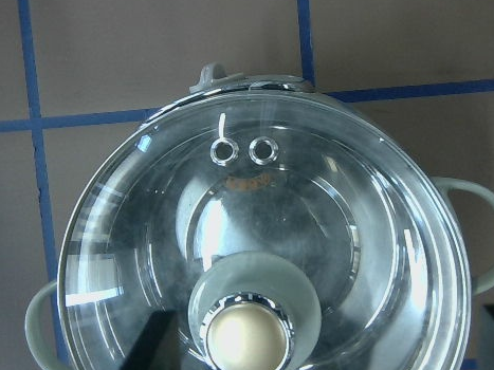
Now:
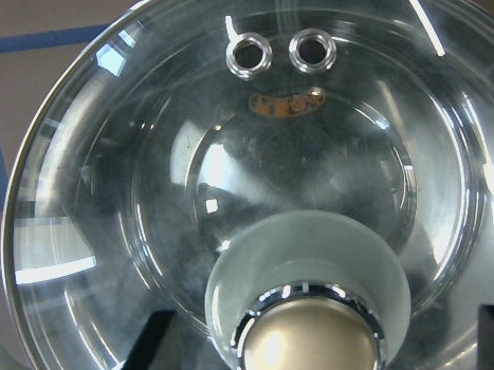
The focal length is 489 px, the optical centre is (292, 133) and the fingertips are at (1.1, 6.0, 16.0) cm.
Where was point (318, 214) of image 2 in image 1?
[264, 254]
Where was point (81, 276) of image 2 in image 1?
[109, 302]
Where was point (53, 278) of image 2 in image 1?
[90, 302]
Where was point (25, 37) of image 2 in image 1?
[76, 117]
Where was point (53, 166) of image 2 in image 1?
[96, 216]
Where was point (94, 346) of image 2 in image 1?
[117, 356]
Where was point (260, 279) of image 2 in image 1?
[223, 290]
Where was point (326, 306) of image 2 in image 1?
[262, 310]
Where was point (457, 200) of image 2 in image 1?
[390, 254]
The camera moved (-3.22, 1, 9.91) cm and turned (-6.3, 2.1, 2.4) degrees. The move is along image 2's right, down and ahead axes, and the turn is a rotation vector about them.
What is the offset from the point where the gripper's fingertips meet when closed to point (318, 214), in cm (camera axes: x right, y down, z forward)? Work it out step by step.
Same point in image 1: (264, 254)
Lens distortion: small
Corrected for the turn = (264, 254) rotated by (6.3, -2.1, -2.4) degrees = (251, 200)
Parallax in x = 251 - 318 = -67 px
Pixels from centre = 251 - 292 = -41 px
Depth = (focal length * move right - pixels from centre * move ahead) / parallax = (489 * (-3.22) - (-41) * 9.91) / (-67) = (-1574.58 - (-406.31)) / (-67) = -1168.27 / (-67) = 17.4 cm
Right of the camera = (x - centre x) * depth / focal length = (318 - 292) * 17.4 / 489 = 0.9 cm
Down from the camera = (y - centre y) * depth / focal length = (214 - 133) * 17.4 / 489 = 2.9 cm
Offset = (right, down, depth) - fingertips = (0.9, 2.9, 17.4) - (1.1, 6.0, 16.0) = (-0.2, -3.1, 1.4) cm
Between the fingers? no
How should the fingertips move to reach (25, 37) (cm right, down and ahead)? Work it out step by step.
Same point in image 1: (76, 117)
Lens distortion: small
Corrected for the turn = (76, 117) rotated by (6.3, -2.1, -2.4) degrees = (51, 72)
Parallax in y = 72 - 37 = 35 px
Pixels from centre = 72 - 133 = -61 px
Depth = (focal length * move down - pixels from centre * move ahead) / parallax = (489 * 1 - (-61) * 9.91) / 35 = (489 - (-604.51)) / 35 = 1093.51 / 35 = 31.2 cm
Right of the camera = (x - centre x) * depth / focal length = (25 - 292) * 31.2 / 489 = -17.0 cm
Down from the camera = (y - centre y) * depth / focal length = (37 - 133) * 31.2 / 489 = -6.1 cm
Offset = (right, down, depth) - fingertips = (-17.0, -6.1, 31.2) - (1.1, 6.0, 16.0) = (-18.1, -12.1, 15.2) cm
Between the fingers? no
